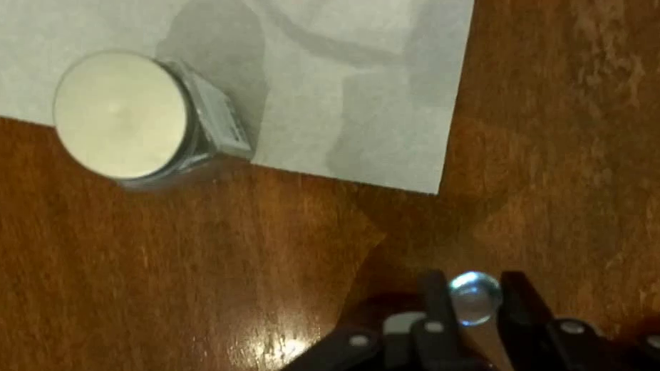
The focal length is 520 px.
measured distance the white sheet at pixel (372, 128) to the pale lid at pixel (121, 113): 14.0cm.
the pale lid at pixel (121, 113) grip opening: 4.2cm.
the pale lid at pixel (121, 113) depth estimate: 17.3cm.
